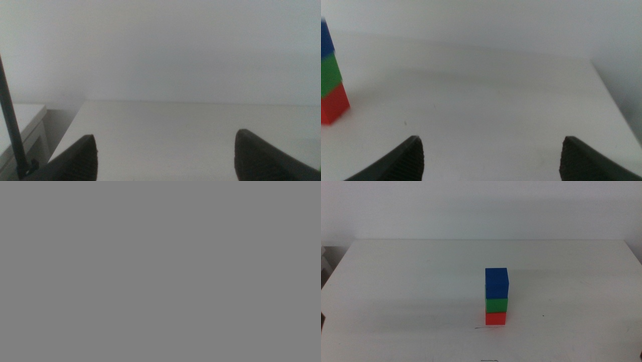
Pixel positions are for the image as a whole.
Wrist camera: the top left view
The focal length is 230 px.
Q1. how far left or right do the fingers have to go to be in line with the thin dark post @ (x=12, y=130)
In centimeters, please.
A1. 28.1 cm to the left, roughly.

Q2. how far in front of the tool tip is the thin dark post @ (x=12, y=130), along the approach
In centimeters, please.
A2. Approximately 27.3 cm.

